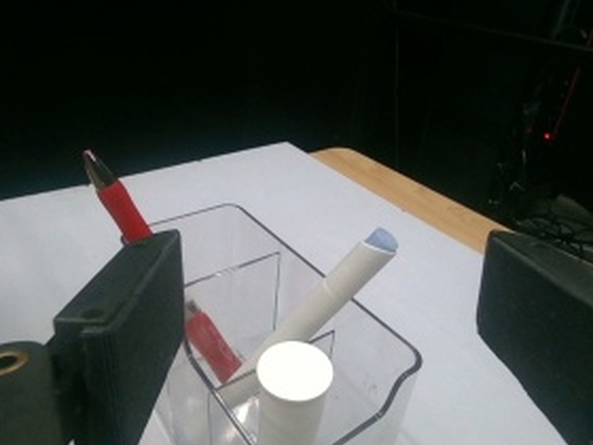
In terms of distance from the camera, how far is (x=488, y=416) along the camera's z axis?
0.866 feet

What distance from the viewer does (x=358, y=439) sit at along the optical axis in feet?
0.50

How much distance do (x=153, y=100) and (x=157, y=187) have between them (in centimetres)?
65.9

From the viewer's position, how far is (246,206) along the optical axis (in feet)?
1.48

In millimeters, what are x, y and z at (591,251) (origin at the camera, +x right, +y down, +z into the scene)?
(1114, 109, 1763)

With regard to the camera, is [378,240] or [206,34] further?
[206,34]

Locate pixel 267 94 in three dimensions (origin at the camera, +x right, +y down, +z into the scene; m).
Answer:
(-0.080, -0.353, 1.275)

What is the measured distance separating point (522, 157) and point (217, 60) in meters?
1.27

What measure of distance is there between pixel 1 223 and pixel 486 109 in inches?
57.02

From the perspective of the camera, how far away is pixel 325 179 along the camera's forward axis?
1.704ft

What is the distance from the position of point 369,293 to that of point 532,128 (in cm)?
180.9

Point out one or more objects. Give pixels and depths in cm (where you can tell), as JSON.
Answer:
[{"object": "organizer", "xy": [378, 384], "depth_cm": 17.6}, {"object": "red pen", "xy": [117, 204]}, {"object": "blue-tipped marker", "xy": [331, 289], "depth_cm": 17.4}, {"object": "cylinder", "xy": [293, 395], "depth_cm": 15.2}]

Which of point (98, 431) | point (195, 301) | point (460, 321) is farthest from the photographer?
point (460, 321)

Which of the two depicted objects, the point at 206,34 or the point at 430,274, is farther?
the point at 206,34

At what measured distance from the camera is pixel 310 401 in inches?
5.96

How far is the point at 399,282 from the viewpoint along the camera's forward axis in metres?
0.37

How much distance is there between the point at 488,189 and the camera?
5.294 ft

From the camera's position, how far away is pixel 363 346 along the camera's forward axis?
0.18 meters
